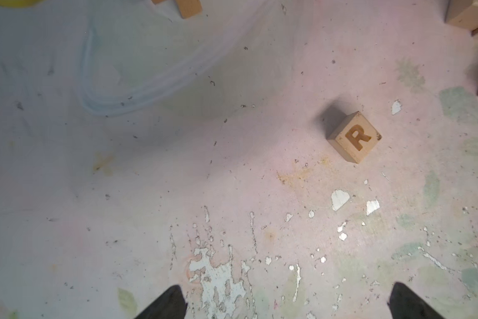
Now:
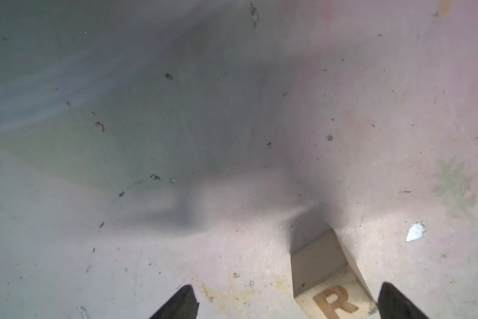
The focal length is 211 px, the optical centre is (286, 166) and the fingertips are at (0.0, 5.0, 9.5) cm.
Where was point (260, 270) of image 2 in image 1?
[310, 153]
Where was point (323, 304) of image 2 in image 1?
[351, 138]
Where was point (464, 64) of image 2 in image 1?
[392, 7]
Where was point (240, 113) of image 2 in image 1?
[284, 59]
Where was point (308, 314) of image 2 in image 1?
[344, 147]
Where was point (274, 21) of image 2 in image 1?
[293, 9]
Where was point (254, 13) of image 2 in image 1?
[283, 8]
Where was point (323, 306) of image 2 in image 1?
[351, 140]
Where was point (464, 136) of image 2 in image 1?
[405, 44]
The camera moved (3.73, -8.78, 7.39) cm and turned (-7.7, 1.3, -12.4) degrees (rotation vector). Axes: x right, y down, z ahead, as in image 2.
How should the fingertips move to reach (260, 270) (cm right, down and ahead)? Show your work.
Match in image 1: (310, 153)
Lens distortion: small
With the camera's turn undone = (310, 153) rotated by (7.7, -1.3, 12.4) degrees = (311, 129)
Shift in y = 129 - 270 = -141 px
Pixels from centre = 129 - 166 = -37 px
Depth = (focal length × move down - pixels from centre × move ahead) / shift = (211 × (-8.78) - (-37) × 7.39) / (-141) = (-1852.58 - (-273.43)) / (-141) = -1579.15 / (-141) = 11.2 cm
Right of the camera ≈ -1.4 cm
Down from the camera ≈ 5.1 cm
Offset = (right, down, depth) - fingertips = (-1.4, 5.1, 11.2) - (0.0, 5.0, 9.5) = (-1.4, 0.1, 1.7) cm
Would the fingertips close on that exact spot? maybe
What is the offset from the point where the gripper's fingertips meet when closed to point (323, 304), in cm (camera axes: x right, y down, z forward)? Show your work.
Match in image 1: (351, 138)
Lens distortion: small
With the camera's turn undone = (351, 138) rotated by (7.7, -1.3, 12.4) degrees = (355, 124)
Shift in y = 124 - 304 = -180 px
Pixels from centre = 124 - 166 = -42 px
Depth = (focal length × move down - pixels from centre × move ahead) / shift = (211 × (-8.78) - (-42) × 7.39) / (-180) = (-1852.58 - (-310.38)) / (-180) = -1542.2 / (-180) = 8.6 cm
Right of the camera ≈ 1.5 cm
Down from the camera ≈ 5.2 cm
Offset = (right, down, depth) - fingertips = (1.5, 5.2, 8.6) - (0.0, 5.0, 9.5) = (1.5, 0.2, -0.9) cm
Would the fingertips close on that exact spot? yes
